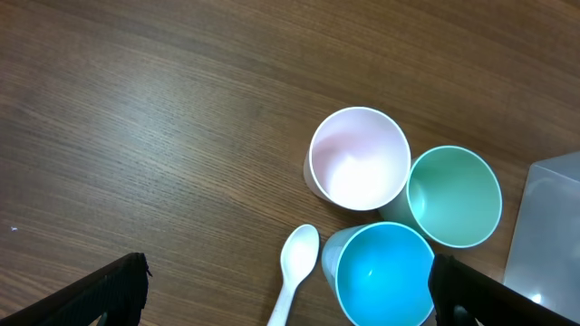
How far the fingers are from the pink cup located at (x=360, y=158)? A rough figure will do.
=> Roughly 20 centimeters.
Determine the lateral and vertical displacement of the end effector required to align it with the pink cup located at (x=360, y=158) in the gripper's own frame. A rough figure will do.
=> Right: 7 centimeters, down: 5 centimeters.
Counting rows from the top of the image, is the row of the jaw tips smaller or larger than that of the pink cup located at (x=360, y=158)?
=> Larger.
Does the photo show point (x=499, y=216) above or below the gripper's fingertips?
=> Above.
